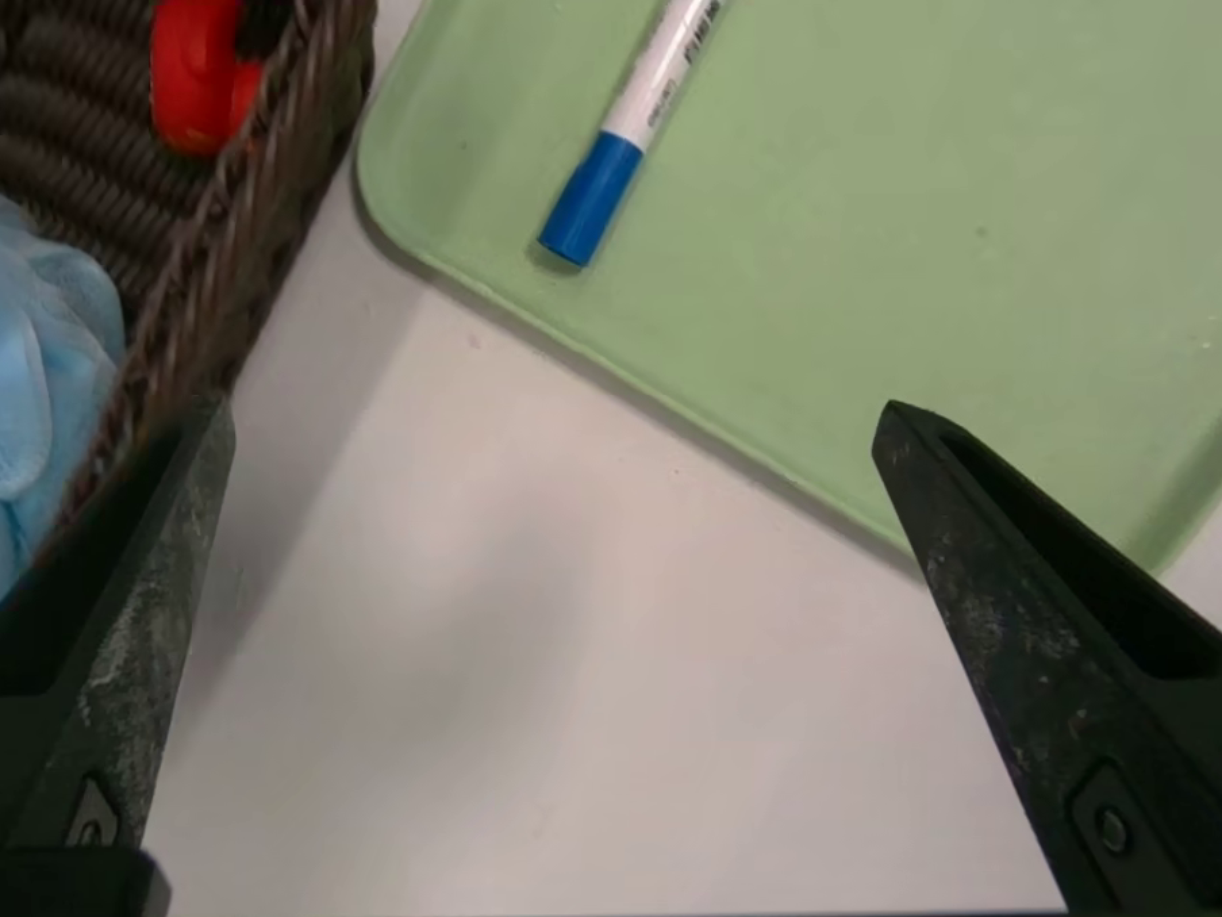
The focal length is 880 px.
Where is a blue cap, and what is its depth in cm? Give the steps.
Pixel: (599, 180)
Edge pixels: (560, 255), (621, 137)
Span in the image = √((621 − 560)² + (255 − 137)²) = 133 px
Real span ≈ 3.8 cm
Distance = focal length × real span ÷ span in the image = 880 × 3.8 ÷ 133 = 25.1 cm
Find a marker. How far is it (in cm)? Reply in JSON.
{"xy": [684, 41], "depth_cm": 25.0}
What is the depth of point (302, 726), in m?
0.31
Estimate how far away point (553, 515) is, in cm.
28.4
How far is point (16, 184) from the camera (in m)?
0.32
